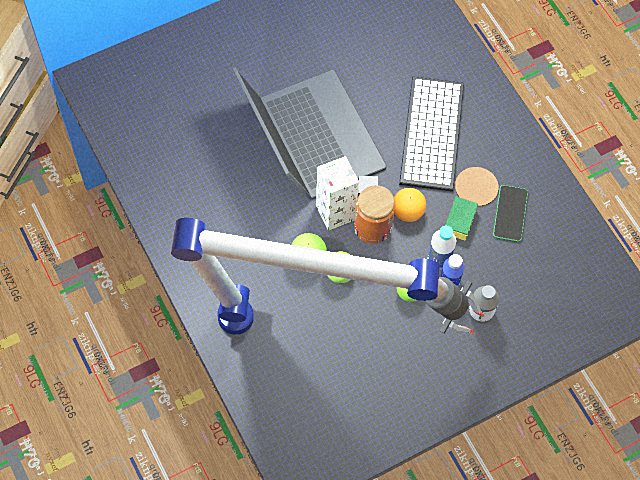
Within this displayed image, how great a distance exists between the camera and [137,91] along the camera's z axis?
315.0cm

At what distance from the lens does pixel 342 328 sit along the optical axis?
290.1cm

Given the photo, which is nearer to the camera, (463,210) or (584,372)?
(463,210)

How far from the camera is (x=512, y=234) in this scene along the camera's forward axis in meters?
3.00

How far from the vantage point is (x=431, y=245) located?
289.5 cm

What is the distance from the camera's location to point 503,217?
3016 mm

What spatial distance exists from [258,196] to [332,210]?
220 millimetres

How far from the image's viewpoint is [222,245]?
251.2cm

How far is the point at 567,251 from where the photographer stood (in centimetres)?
299.1

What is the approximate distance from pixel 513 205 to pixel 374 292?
403mm

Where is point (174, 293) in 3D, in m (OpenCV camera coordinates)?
(-0.335, 0.123, 2.928)

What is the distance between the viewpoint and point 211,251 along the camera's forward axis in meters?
2.51

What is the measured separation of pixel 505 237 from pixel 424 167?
259mm

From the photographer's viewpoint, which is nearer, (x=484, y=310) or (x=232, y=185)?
(x=484, y=310)

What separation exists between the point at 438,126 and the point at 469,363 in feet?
1.99

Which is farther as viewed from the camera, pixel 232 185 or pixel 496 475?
pixel 496 475

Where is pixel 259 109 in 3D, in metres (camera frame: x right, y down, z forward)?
(-0.141, -0.304, 2.964)
